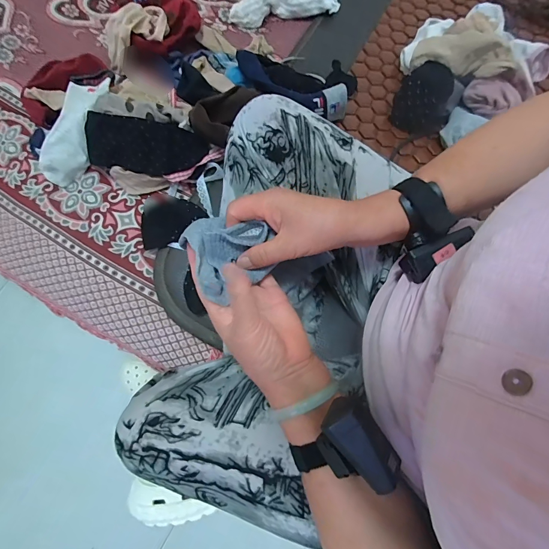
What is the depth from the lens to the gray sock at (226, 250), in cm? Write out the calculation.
Edge pixels: (181, 235), (273, 235)
Physical size parallel to the image plane ≈ 9.1 cm
Size in pixels = 273 - 181 = 92 px
Focal length ≈ 330 px
Depth = focal length × physical size / size in pixels = 330 × 9.1 / 92 = 32.6 cm
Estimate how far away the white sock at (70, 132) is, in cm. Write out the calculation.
Edge pixels: (83, 85), (58, 186)
Physical size parallel to the image plane ≈ 16.4 cm
Size in pixels = √((83 - 58)² + (186 - 85)²) = 104 px
Depth = focal length × physical size / size in pixels = 330 × 16.4 / 104 = 52.0 cm
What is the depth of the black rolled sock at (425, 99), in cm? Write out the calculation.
Edge pixels: (430, 61), (414, 135)
Physical size parallel to the image plane ≈ 12.1 cm
Size in pixels = √((430 - 414)² + (135 - 61)²) = 76 px
Depth = focal length × physical size / size in pixels = 330 × 12.1 / 76 = 52.5 cm
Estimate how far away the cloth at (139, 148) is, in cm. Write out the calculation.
Edge pixels: (84, 132), (208, 151)
Physical size parallel to the image plane ≈ 18.4 cm
Size in pixels = √((208 - 84)² + (151 - 132)²) = 125 px
Depth = focal length × physical size / size in pixels = 330 × 18.4 / 125 = 48.6 cm
